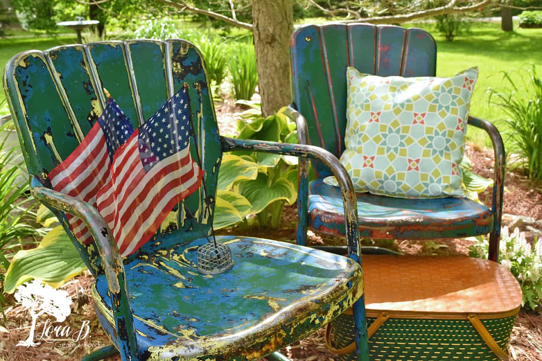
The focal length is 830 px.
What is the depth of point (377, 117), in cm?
232.1
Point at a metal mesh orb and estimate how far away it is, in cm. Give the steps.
Location: (214, 258)
Edges: (198, 258), (233, 259)
Apparent size = √((233 − 198)² + (259 − 258)²) = 35 px
True size ≈ 7.8 cm
Distance from the camera = focal length × true size / apparent size = 830 × 7.8 / 35 = 185.0 cm
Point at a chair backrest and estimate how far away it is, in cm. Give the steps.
Location: (80, 101)
Edges: (8, 62), (218, 164)
Apparent size = √((218 − 8)² + (164 − 62)²) = 233 px
True size ≈ 53.5 cm
Distance from the camera = focal length × true size / apparent size = 830 × 53.5 / 233 = 190.6 cm
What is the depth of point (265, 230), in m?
2.755
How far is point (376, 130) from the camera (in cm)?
231.3
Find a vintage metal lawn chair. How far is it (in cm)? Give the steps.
Location: (330, 128)
Edges: (312, 25), (491, 259)
Apparent size = √((491 − 312)² + (259 − 25)²) = 295 px
True size ≈ 86.1 cm
Distance from the camera = focal length × true size / apparent size = 830 × 86.1 / 295 = 242.2 cm
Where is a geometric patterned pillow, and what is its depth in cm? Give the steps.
Location: (406, 134)
Edges: (334, 185), (477, 77)
Apparent size = √((477 − 334)² + (185 − 77)²) = 179 px
True size ≈ 49.5 cm
Distance from the camera = focal length × true size / apparent size = 830 × 49.5 / 179 = 229.5 cm
